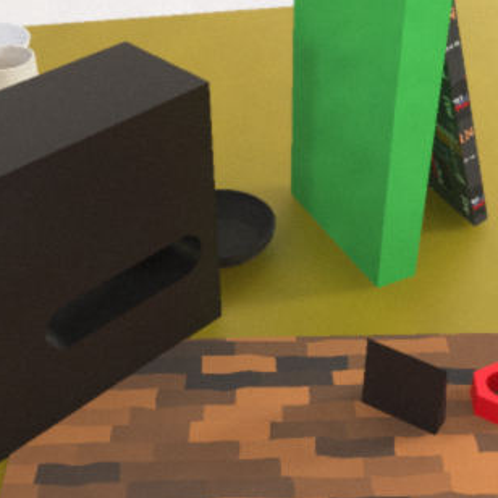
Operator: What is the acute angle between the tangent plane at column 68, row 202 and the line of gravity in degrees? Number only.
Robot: 0
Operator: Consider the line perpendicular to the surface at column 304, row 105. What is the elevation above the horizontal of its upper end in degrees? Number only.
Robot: 0
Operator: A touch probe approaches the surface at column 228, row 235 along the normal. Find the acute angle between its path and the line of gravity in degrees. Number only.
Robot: 0
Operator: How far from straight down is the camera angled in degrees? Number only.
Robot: 52
